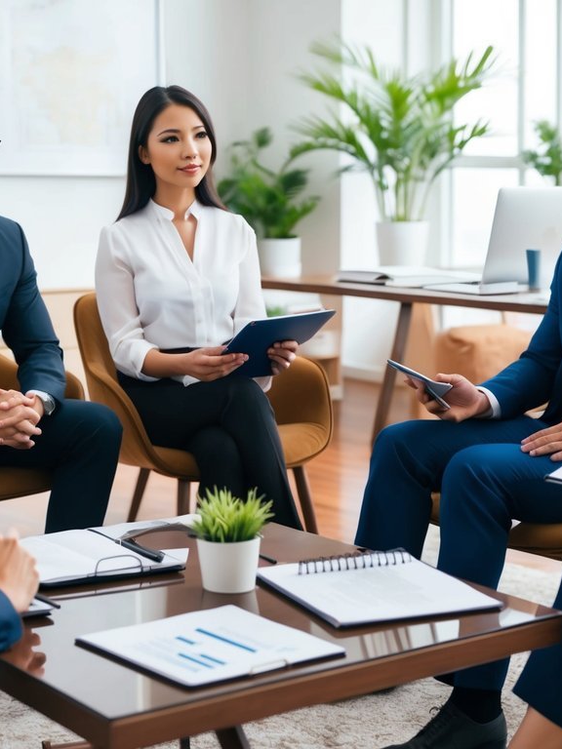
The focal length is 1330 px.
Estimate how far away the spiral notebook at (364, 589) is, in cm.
185.8
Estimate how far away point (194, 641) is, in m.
1.604
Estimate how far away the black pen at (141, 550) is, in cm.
206.2
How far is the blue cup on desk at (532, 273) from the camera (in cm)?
459.8
